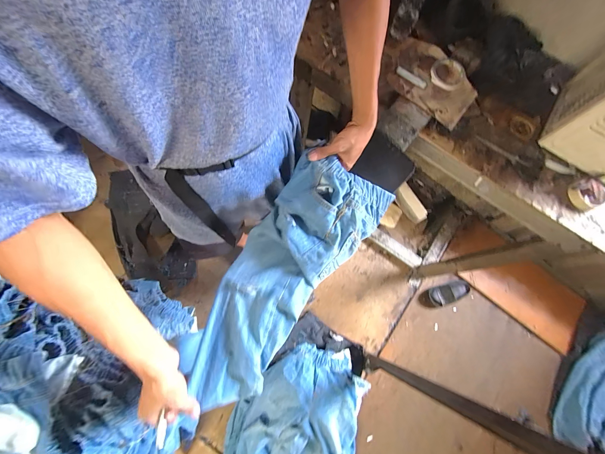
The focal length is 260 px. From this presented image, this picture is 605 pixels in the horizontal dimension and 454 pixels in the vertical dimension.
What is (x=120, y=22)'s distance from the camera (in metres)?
0.182

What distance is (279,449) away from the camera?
43.48 inches

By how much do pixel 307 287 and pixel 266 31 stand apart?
41.0 centimetres

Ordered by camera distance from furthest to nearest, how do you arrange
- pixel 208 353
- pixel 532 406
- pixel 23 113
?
pixel 532 406 → pixel 208 353 → pixel 23 113

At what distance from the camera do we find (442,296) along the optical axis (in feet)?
4.291

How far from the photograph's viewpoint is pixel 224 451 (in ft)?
3.826

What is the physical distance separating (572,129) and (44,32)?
0.961 metres

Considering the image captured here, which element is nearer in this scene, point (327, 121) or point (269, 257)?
point (269, 257)

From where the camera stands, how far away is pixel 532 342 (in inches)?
51.97

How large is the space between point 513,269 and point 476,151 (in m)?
1.015

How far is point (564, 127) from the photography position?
0.652 metres

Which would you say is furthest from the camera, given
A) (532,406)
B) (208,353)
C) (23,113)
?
(532,406)

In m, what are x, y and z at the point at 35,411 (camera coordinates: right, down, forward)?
(-0.451, 0.313, 0.443)

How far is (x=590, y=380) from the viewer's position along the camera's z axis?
1.248 meters

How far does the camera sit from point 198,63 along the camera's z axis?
0.240m

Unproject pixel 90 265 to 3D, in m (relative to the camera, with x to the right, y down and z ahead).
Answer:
(-0.284, 0.051, 0.350)

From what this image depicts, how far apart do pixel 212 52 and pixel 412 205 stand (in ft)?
4.533

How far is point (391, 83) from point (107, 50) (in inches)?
25.05

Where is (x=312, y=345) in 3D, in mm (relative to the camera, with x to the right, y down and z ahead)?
(49, 577, 1278)

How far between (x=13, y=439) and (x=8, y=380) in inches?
3.51

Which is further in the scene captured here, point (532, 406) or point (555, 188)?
point (532, 406)

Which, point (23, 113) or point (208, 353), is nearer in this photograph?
point (23, 113)

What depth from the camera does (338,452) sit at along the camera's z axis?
106.8 cm
